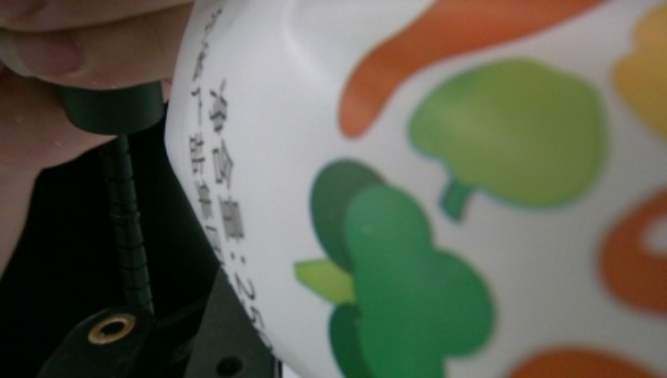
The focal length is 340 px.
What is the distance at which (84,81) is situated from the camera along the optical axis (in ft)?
0.34

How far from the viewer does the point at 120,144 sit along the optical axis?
0.17 m

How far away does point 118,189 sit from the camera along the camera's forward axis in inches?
6.78
